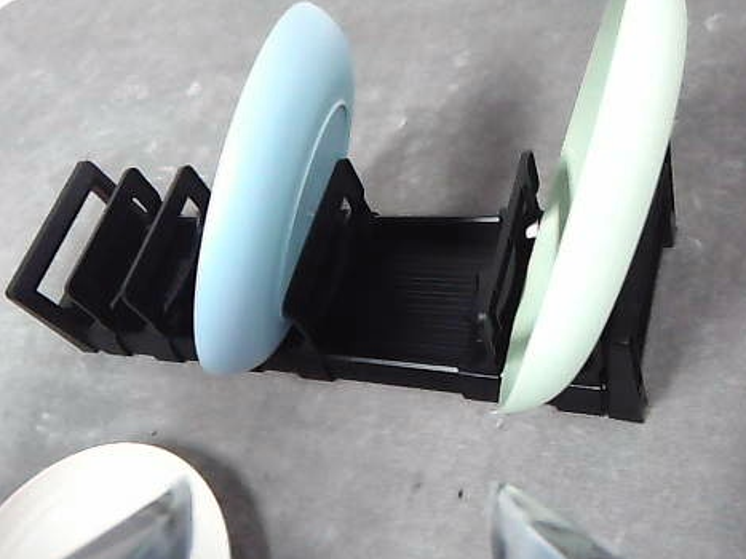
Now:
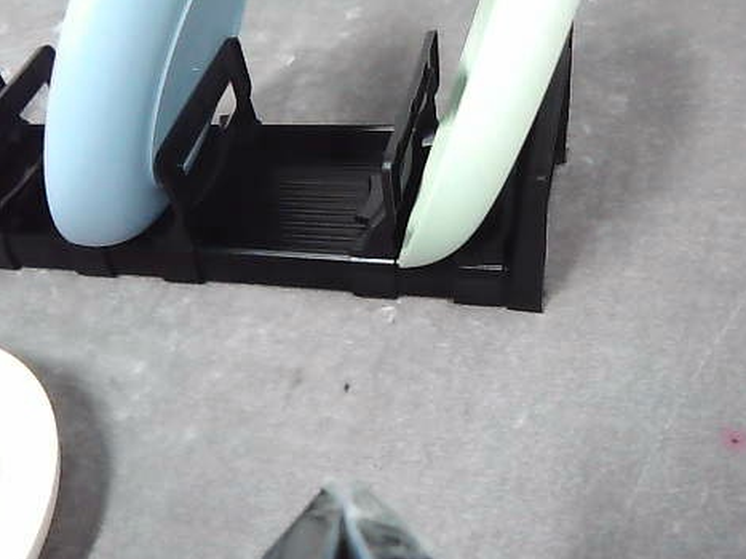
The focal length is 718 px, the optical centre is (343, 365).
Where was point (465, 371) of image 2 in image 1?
[567, 483]
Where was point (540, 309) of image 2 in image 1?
[641, 418]
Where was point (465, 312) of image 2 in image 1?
[568, 419]
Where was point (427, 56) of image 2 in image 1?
[524, 174]
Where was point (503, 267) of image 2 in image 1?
[602, 387]
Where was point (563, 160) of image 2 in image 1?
[670, 243]
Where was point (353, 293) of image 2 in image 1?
[464, 395]
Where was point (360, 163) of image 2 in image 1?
[469, 254]
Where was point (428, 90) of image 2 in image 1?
[528, 199]
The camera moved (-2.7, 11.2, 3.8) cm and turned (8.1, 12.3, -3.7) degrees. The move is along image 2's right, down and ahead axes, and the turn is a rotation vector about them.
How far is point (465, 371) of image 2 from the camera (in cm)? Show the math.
Same point in image 1: (567, 483)
Lens distortion: small
With the camera's turn undone = (567, 483) rotated by (-8.1, -12.3, 3.7) degrees = (400, 593)
Disparity in y = 593 - 371 = 222 px
Pixels from centre = 593 - 365 = 228 px
Depth = (focal length · move down - pixels from centre · move ahead) / disparity = (718 · 11.2 - 228 · 3.8) / 222 = (8041.6 - 866.4) / 222 = 7175.2 / 222 = 32.3 cm
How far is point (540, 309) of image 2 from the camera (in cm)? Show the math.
Same point in image 1: (641, 418)
Lens distortion: small
With the camera's turn undone = (641, 418) rotated by (-8.1, -12.3, 3.7) degrees = (470, 529)
Disparity in y = 529 - 309 = 220 px
Pixels from centre = 529 - 365 = 164 px
Depth = (focal length · move down - pixels from centre · move ahead) / disparity = (718 · 11.2 - 164 · 3.8) / 220 = (8041.6 - 623.2) / 220 = 7418.4 / 220 = 33.7 cm
